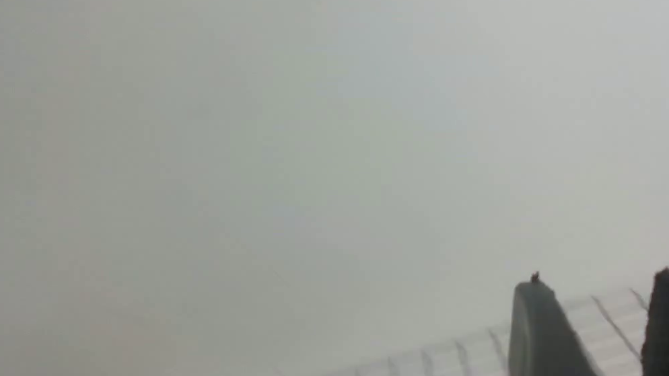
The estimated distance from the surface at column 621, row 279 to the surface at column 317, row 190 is twenty-nine centimetres.
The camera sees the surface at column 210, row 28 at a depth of forty-nine centimetres.
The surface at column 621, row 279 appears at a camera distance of fifty-five centimetres.
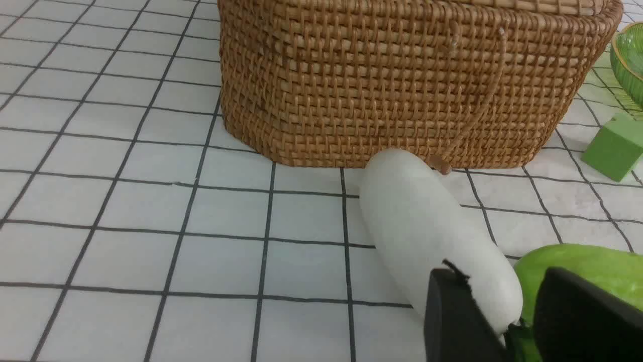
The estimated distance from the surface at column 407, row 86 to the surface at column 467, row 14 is five centimetres.
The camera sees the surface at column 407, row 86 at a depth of twenty-eight centimetres.
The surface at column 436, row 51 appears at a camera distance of twenty-seven centimetres.
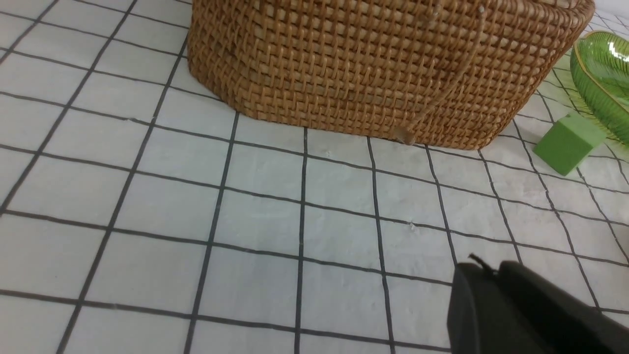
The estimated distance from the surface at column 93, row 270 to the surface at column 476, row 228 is twenty-three centimetres.
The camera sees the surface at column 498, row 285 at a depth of ten centimetres.
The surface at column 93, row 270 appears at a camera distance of twenty centimetres.
